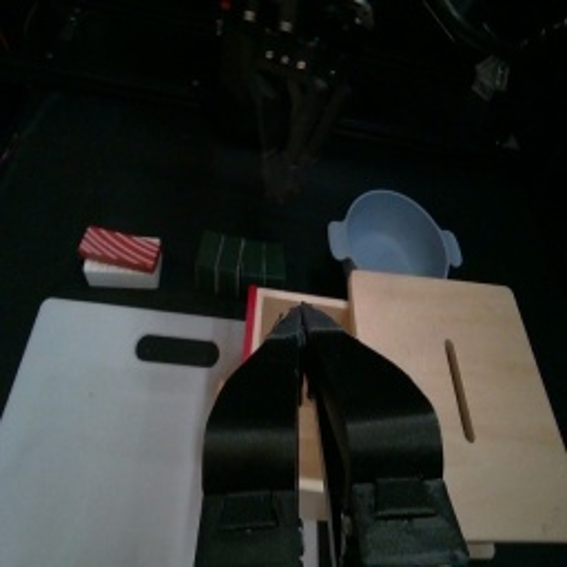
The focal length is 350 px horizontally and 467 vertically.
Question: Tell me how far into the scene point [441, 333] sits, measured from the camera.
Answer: 27.2 centimeters

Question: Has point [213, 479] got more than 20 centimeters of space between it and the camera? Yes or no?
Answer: no

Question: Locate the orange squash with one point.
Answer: not visible

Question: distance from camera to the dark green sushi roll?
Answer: 36.7 centimeters

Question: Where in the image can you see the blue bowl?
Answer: [395, 229]

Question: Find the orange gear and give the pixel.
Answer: not in view

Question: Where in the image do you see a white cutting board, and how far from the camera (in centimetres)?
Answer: [125, 388], 32.3 centimeters

